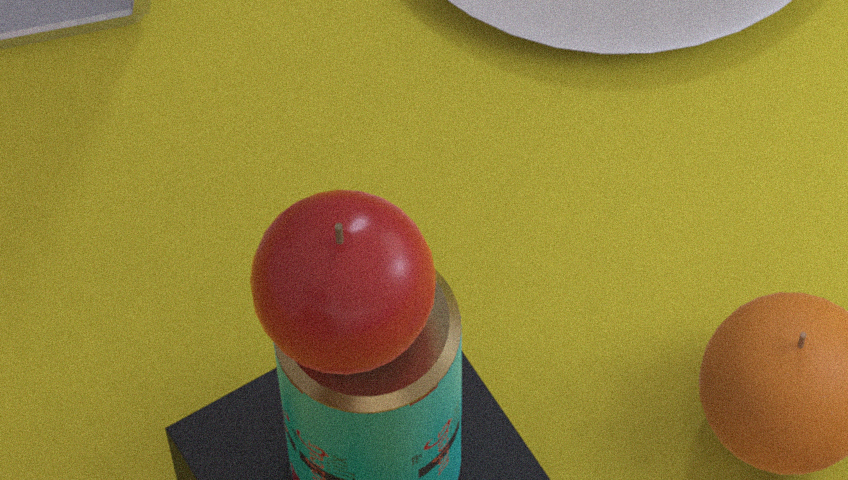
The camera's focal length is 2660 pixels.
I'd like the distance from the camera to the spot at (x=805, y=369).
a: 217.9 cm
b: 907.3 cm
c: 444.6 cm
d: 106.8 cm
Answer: d
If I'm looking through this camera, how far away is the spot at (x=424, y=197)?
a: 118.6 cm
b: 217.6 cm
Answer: a
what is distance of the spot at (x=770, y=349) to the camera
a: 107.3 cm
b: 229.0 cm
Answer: a
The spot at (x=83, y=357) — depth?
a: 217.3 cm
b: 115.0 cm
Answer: b
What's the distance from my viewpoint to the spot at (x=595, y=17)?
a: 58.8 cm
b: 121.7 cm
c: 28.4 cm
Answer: b
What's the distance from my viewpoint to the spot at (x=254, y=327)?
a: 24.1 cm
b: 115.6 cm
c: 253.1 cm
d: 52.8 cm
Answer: b
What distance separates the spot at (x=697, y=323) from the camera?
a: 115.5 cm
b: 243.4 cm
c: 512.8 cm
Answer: a
